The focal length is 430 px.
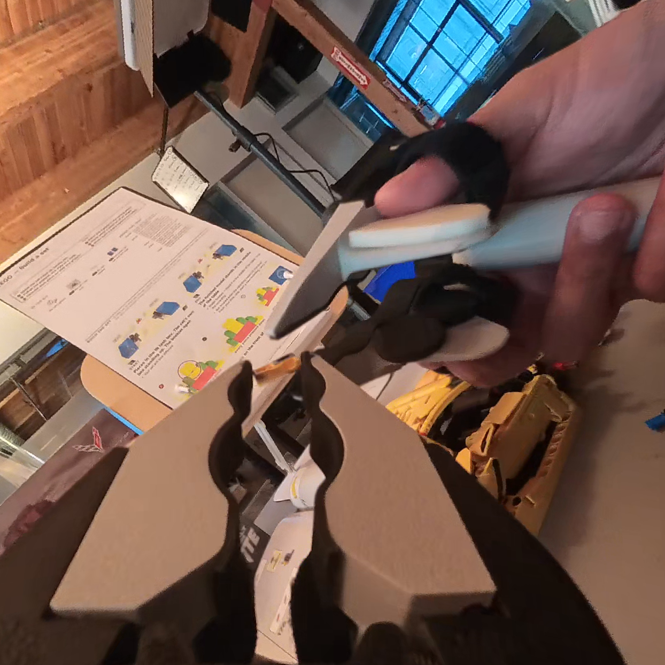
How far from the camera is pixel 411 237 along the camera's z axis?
149 millimetres

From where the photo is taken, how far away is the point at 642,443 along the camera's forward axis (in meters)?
0.213

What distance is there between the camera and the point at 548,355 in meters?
0.194

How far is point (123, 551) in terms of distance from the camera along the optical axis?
0.205ft

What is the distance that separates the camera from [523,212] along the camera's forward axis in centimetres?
18.3

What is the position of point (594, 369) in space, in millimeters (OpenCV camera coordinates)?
(159, 27, 285)

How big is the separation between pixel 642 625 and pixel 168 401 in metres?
0.470

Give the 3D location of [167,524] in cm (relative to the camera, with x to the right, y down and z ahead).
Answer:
(-2.9, 3.4, 6.9)

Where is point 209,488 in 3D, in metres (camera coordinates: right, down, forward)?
(-0.024, 0.031, 0.077)

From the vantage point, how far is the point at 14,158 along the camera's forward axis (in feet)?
11.837

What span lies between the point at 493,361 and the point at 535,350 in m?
0.018

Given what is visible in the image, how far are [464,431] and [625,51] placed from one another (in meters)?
0.179

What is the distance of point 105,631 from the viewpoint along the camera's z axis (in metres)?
0.051

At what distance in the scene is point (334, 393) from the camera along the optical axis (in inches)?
4.45

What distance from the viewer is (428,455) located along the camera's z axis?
9.2 centimetres

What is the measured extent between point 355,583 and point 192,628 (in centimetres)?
2.8
